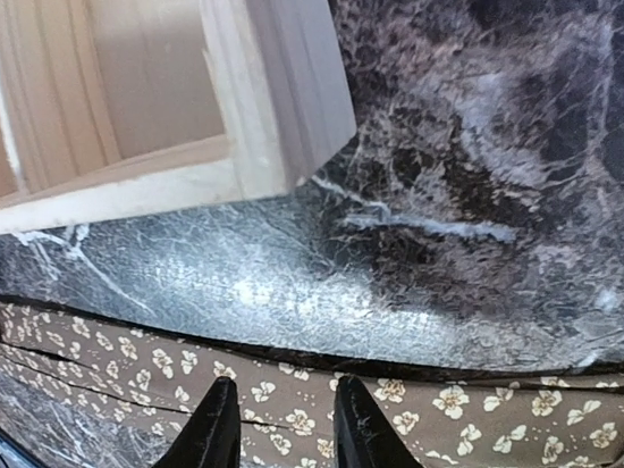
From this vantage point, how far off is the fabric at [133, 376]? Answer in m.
I'd say 0.161 meters.
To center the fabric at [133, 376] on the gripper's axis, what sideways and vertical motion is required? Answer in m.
Shift 0.073 meters left and 0.059 meters down.
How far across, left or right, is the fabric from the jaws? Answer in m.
0.073 meters left or so.
